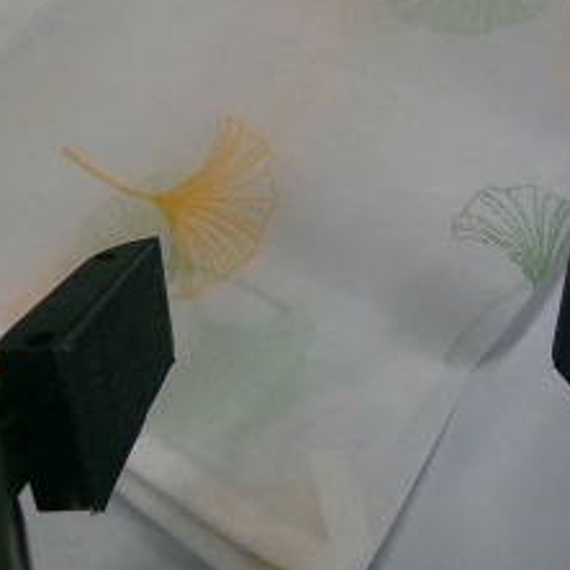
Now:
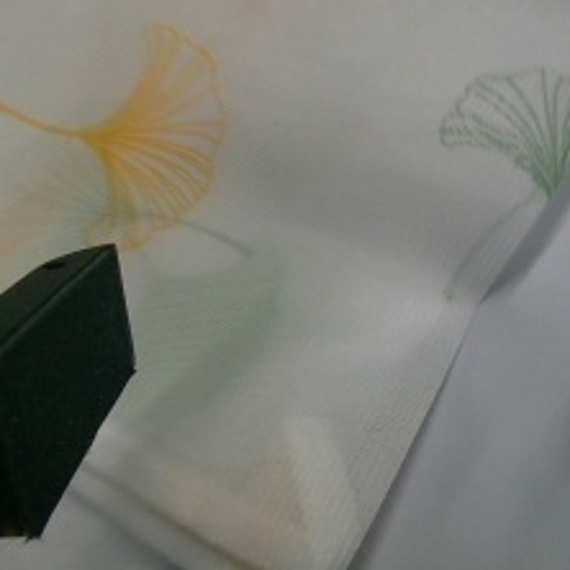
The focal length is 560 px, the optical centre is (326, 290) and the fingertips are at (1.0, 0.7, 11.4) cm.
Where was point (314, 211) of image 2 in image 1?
[339, 278]
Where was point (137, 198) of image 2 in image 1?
[194, 256]
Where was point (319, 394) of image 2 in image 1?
[340, 432]
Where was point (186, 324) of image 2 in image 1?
[228, 364]
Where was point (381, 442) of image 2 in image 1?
[390, 477]
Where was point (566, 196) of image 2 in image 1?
[548, 288]
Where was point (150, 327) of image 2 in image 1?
[198, 365]
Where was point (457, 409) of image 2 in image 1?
[453, 456]
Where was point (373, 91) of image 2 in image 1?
[394, 185]
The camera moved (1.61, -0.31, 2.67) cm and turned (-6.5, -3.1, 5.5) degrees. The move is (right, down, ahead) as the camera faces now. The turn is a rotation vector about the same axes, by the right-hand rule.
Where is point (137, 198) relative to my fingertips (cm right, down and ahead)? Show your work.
Match in image 1: (194, 256)
Lens distortion: small
Without the rotation = (194, 256) rotated by (6.5, 3.1, -5.5) degrees = (219, 204)
Shift in x = 219 - 137 = 82 px
Pixels from centre = 219 - 326 = -107 px
Depth = (focal length * move right - pixels from centre * move ahead) / shift = (560 * 1.61 - (-107) * 2.67) / 82 = (901.6 - (-285.69)) / 82 = 1187.29 / 82 = 14.5 cm
Right of the camera = (x - centre x) * depth / focal length = (137 - 326) * 14.5 / 560 = -4.9 cm
Down from the camera = (y - centre y) * depth / focal length = (198 - 290) * 14.5 / 560 = -2.4 cm
From the fingertips = (right, down, depth) - fingertips = (-4.9, -2.4, 14.5) - (1.0, 0.7, 11.4) = (-5.9, -3.1, 3.1) cm
Between the fingers? no
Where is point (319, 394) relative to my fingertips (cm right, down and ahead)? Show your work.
Match in image 1: (340, 432)
Lens distortion: small
Without the rotation = (340, 432) rotated by (6.5, 3.1, -5.5) degrees = (380, 363)
Shift in x = 380 - 319 = 61 px
Pixels from centre = 380 - 326 = 54 px
Depth = (focal length * move right - pixels from centre * move ahead) / shift = (560 * 1.61 - 54 * 2.67) / 61 = (901.6 - 144.18) / 61 = 757.42 / 61 = 12.4 cm
Right of the camera = (x - centre x) * depth / focal length = (319 - 326) * 12.4 / 560 = -0.2 cm
Down from the camera = (y - centre y) * depth / focal length = (394 - 290) * 12.4 / 560 = 2.3 cm
From the fingertips = (right, down, depth) - fingertips = (-0.2, 2.3, 12.4) - (1.0, 0.7, 11.4) = (-1.2, 1.6, 1.0) cm
Between the fingers? maybe
